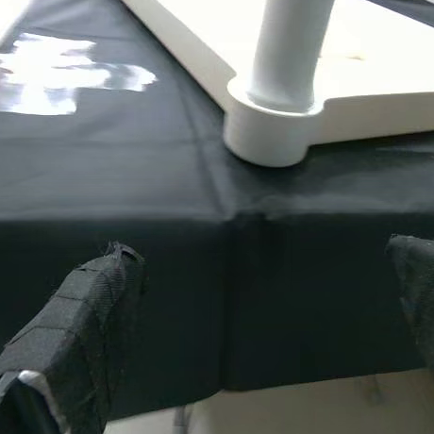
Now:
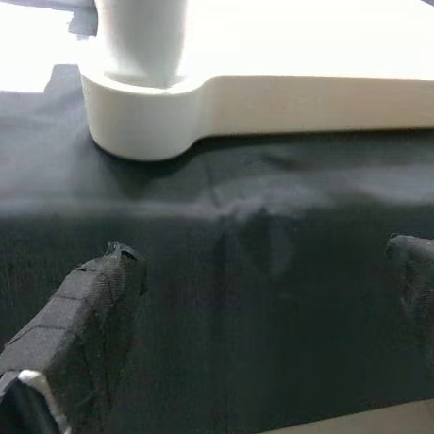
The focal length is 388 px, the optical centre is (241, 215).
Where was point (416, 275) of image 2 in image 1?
on the gripper
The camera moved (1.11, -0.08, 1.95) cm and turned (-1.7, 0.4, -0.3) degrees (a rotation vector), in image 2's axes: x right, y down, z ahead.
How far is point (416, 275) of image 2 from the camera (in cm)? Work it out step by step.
Same point in image 1: it moves with the camera, so can't triangulate
Depth by eye ≈ 9.2 cm
